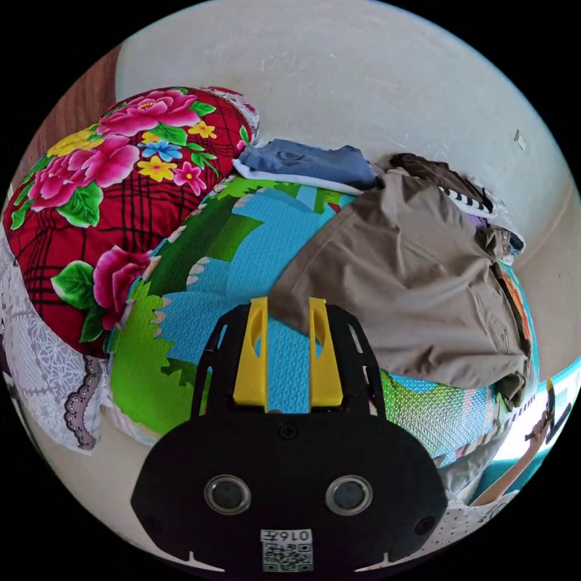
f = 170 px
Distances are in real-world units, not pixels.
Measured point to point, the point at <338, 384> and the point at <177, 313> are 0.226 m apart.
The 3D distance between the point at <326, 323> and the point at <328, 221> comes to 0.321 m.
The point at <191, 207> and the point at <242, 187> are 0.164 m apart.
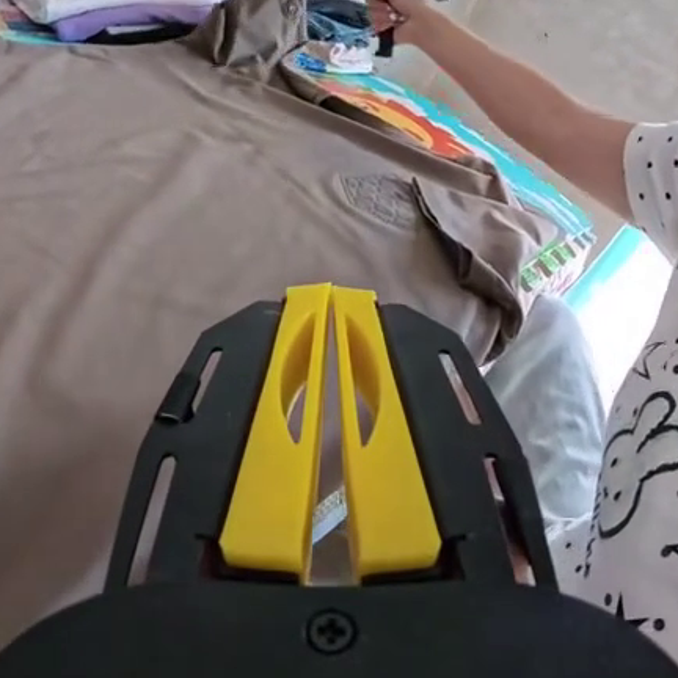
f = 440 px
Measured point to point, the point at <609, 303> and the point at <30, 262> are 2.418 m apart.
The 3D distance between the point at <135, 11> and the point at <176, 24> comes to 0.086 m.
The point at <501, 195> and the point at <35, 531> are 0.690 m apart.
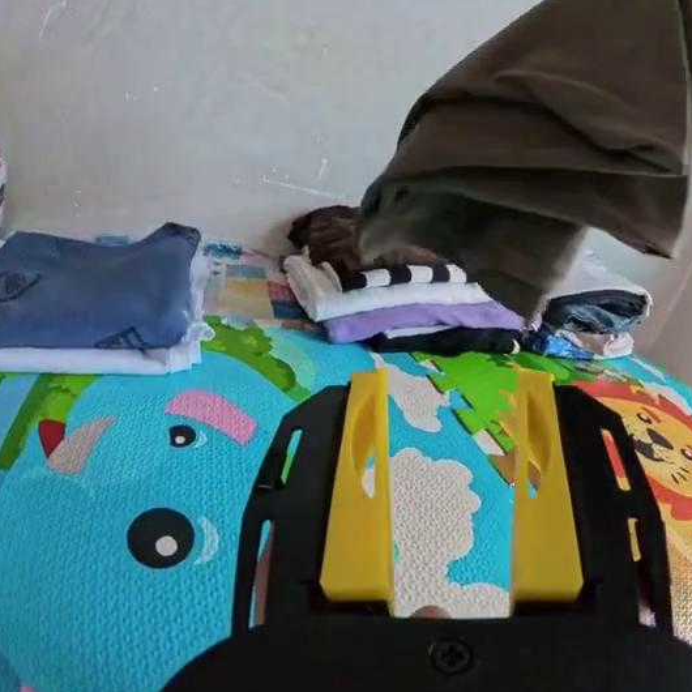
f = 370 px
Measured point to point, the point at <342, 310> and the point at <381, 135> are 0.476 m apart.
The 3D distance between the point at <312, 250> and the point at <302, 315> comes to 0.122 m.
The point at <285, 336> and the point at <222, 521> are 0.318 m apart.
